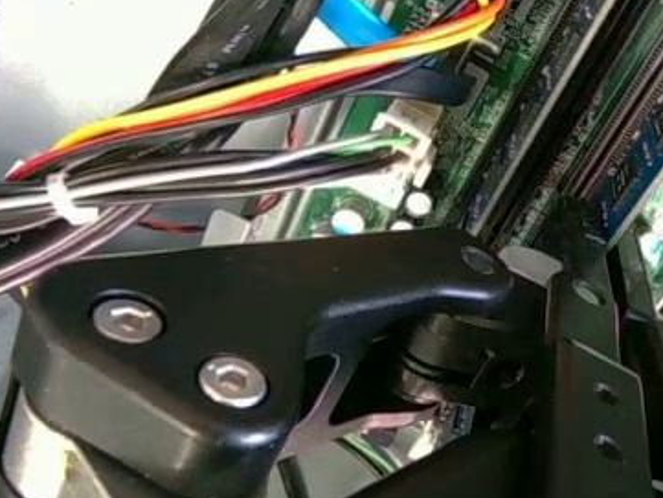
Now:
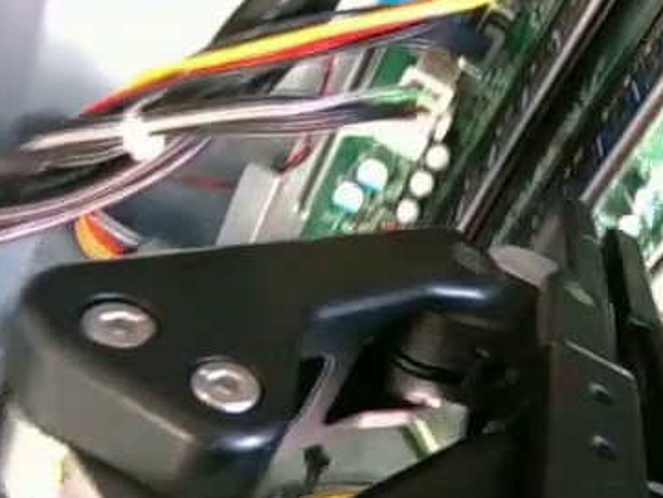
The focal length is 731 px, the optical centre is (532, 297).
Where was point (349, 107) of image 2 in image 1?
[316, 159]
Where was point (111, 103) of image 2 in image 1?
[38, 166]
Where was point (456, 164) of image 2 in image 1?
[440, 210]
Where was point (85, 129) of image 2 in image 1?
[10, 196]
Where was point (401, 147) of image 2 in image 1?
[378, 195]
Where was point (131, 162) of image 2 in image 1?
[67, 227]
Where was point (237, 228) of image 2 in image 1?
hidden
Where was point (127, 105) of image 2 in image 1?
[57, 168]
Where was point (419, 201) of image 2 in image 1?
hidden
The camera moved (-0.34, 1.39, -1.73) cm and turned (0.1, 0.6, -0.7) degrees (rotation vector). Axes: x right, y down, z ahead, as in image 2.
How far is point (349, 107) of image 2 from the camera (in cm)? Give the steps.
Same point in image 1: (316, 159)
Lens distortion: small
Without the rotation = (316, 159) rotated by (-0.1, -0.6, 0.7) degrees = (309, 157)
Parallax in y = 157 - 107 = 50 px
Pixels from centre = 157 - 297 = -140 px
Depth = (focal length * move down - pixels from centre * move ahead) / parallax = (731 * 1.39 - (-140) * (-1.73)) / 50 = (1016.09 - 242.2) / 50 = 773.89 / 50 = 15.5 cm
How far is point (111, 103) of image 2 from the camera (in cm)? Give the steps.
Same point in image 1: (38, 166)
Lens distortion: too large to triangulate
Depth by eye ≈ 13.8 cm
